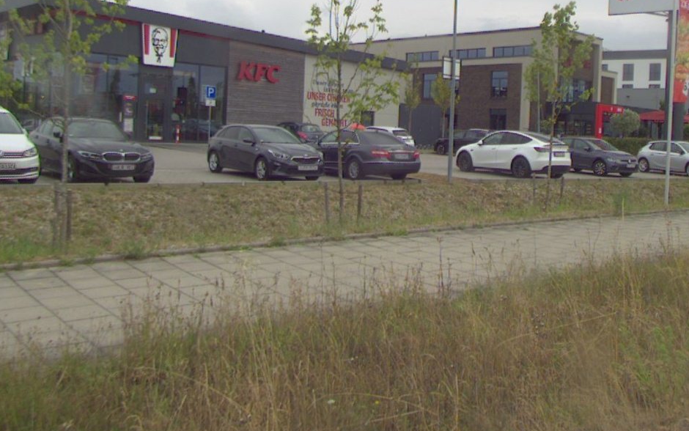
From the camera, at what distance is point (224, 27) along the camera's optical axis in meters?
38.5

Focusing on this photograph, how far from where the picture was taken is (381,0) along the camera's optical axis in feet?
43.0

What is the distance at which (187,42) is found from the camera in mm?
37522

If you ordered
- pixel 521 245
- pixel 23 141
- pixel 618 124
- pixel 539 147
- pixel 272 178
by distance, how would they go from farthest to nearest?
pixel 618 124
pixel 539 147
pixel 272 178
pixel 23 141
pixel 521 245

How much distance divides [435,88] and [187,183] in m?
30.2

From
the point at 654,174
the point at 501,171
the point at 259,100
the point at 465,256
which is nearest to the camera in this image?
the point at 465,256

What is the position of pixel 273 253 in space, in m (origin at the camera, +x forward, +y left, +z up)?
(7.76, 0.73, -0.38)

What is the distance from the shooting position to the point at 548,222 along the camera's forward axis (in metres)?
10.9

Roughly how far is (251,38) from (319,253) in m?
33.7

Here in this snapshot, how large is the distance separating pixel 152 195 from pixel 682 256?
1097 cm

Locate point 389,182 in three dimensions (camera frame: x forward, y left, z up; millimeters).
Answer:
(20300, -1284, 899)

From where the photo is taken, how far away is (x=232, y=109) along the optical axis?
39.8 metres

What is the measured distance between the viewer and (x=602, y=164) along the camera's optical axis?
2792 cm

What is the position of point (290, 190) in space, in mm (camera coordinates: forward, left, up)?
(17547, 1279, 575)

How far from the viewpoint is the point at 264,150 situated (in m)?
19.1

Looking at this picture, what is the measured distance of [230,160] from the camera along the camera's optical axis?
2053 centimetres

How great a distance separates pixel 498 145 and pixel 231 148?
10114mm

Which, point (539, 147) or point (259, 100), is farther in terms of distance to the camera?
point (259, 100)

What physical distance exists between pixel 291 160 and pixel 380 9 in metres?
6.47

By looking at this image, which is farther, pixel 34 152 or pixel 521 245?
pixel 34 152

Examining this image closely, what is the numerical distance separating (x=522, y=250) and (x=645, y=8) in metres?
43.1

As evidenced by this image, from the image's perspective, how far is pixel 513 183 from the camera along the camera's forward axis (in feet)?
74.5

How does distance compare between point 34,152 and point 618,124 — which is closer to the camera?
point 34,152
